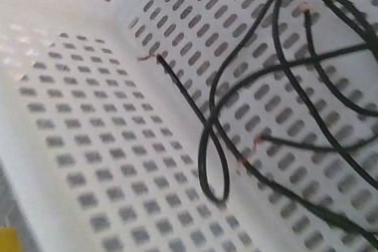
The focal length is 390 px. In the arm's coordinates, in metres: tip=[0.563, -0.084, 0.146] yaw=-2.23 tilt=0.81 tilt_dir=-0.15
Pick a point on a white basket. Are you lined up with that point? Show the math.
White basket: pixel (43, 115)
Going straight down, the gripper lands at: (319, 219)
Offset right in the image ≈ -0.100 m
Offset up in the image ≈ 0.046 m
Image right, in the arm's axes = (cos(yaw), sin(yaw)) = (cos(-2.23), sin(-2.23)) = (-0.612, -0.790)
Image up, in the arm's axes = (-sin(yaw), cos(yaw)) = (0.790, -0.612)
Move = offset right × image right + offset up × image up = -0.100 × (-0.612, -0.790) + 0.046 × (0.790, -0.612) = (0.098, 0.051) m
New position = tip + move = (0.563, -0.084) + (0.098, 0.051) = (0.661, -0.033) m
Length of the move = √(0.098² + 0.051²) = 0.110 m
Lined up (within 0.02 m)? 0.110 ≥ 0.02, so no
